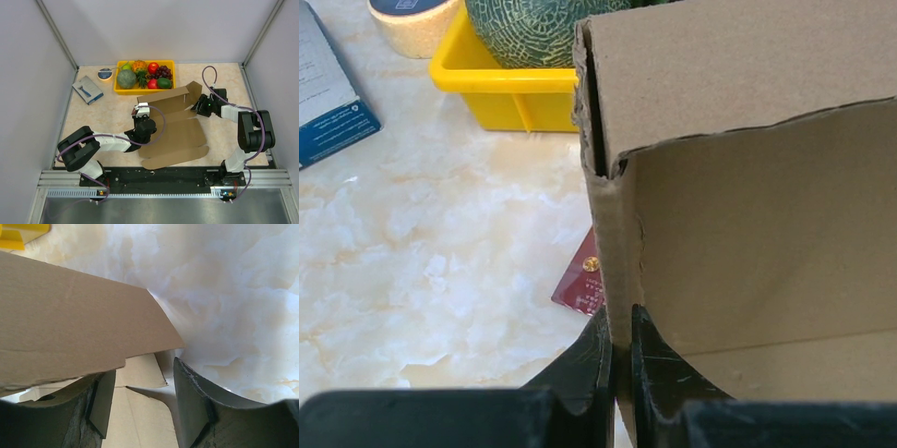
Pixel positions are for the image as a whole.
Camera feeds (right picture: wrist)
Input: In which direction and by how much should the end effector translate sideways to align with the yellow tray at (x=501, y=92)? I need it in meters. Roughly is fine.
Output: left 0.09 meters
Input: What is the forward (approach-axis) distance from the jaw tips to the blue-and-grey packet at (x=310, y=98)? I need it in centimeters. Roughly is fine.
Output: 23 centimeters
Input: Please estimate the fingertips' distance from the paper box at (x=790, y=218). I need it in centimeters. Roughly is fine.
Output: 8 centimeters
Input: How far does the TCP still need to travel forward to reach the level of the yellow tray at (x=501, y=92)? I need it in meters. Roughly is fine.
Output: 0.20 meters
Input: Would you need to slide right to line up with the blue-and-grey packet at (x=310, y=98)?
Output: no
